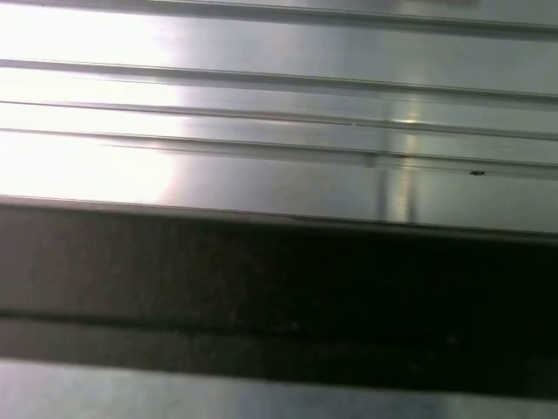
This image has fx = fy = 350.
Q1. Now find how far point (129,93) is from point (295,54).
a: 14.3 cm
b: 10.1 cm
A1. b

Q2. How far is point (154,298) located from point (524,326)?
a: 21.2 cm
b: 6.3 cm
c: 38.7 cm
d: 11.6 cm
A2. a

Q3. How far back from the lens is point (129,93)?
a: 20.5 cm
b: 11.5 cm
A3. a

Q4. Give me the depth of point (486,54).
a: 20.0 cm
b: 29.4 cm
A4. a

